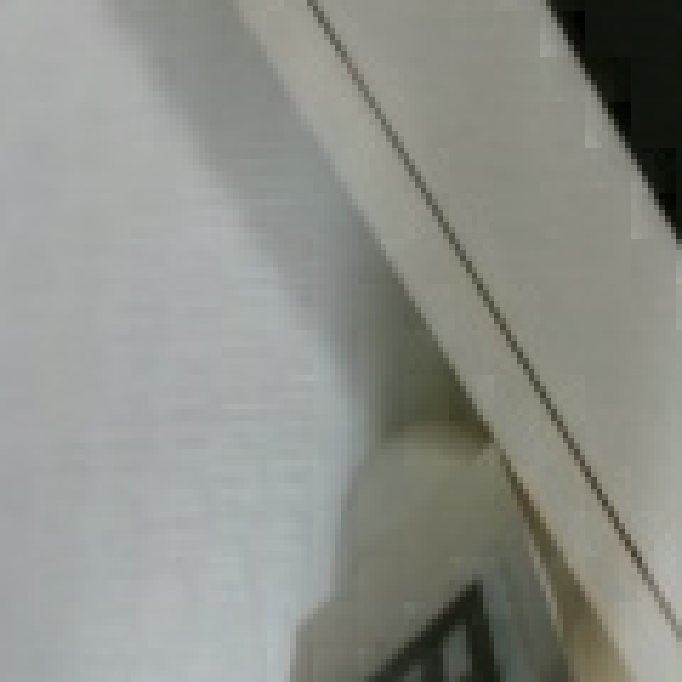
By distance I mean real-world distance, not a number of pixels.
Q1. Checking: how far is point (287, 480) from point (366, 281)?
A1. My estimate is 22 millimetres.

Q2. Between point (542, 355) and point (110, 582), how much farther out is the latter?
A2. That's about 31 millimetres.

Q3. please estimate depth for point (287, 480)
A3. I'd estimate 146 millimetres.

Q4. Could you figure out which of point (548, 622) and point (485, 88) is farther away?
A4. I think point (485, 88).

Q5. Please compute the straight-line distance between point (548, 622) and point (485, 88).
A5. 47 millimetres or so.

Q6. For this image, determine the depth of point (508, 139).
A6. Somewhere near 115 millimetres.

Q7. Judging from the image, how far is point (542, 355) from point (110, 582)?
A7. Estimated: 74 millimetres.

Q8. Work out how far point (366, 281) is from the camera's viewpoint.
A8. Approximately 143 millimetres.

